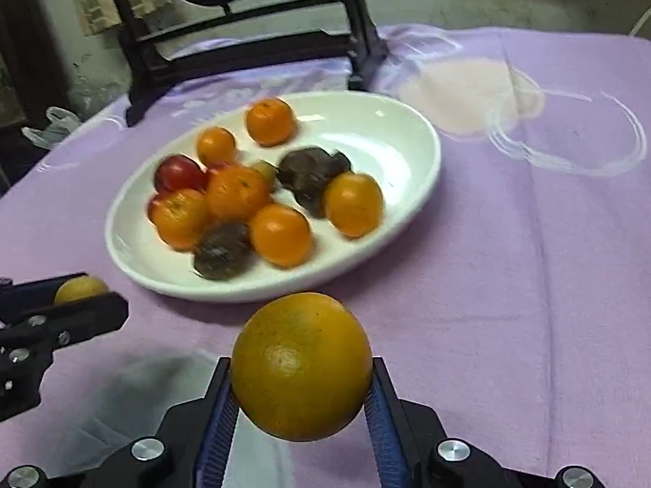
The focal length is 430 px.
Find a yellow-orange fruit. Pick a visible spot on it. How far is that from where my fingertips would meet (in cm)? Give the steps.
Where the fingertips would meet: at (306, 379), depth ≈ 12.9 cm
Yellow-orange fruit: at (300, 365), depth ≈ 9.8 cm
Forward = object depth - fingertip depth = 9.8 - 12.9 = -3.1 cm
Right of the fingertips ≈ -0.2 cm
Down from the fingertips ≈ -1.2 cm
Straight-line distance = √(forward² + right² + down²) = √((-3.1)² + (-0.2)² + (-1.2)²) = 3.3 cm
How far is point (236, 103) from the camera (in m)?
0.489
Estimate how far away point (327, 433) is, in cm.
10.5
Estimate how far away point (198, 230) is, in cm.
28.8
